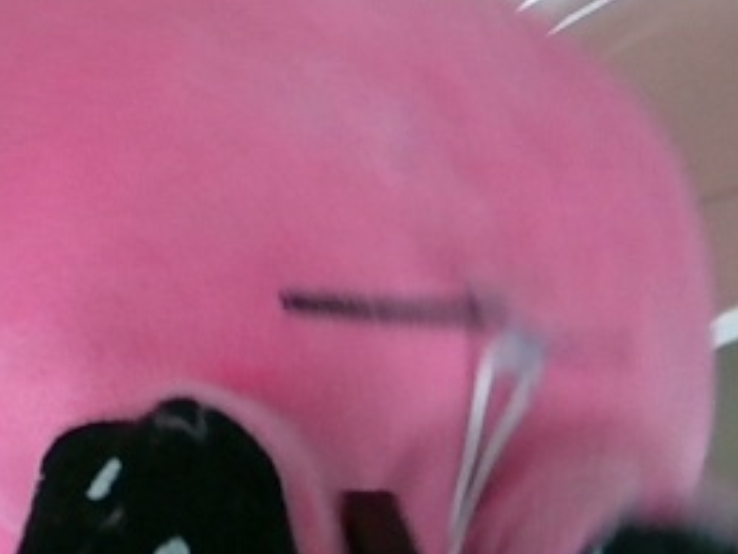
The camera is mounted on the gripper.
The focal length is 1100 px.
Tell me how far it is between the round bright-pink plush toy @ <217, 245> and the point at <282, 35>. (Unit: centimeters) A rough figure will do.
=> 4 cm
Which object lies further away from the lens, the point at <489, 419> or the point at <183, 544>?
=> the point at <489, 419>
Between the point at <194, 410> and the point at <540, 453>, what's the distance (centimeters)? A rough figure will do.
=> 6 cm
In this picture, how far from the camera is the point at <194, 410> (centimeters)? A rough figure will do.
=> 15 cm
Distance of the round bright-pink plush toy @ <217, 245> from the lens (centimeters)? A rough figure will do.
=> 17 cm
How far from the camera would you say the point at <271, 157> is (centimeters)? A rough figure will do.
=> 18 cm
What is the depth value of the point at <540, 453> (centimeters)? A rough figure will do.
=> 18 cm
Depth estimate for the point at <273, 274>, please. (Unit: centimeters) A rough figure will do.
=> 17 cm
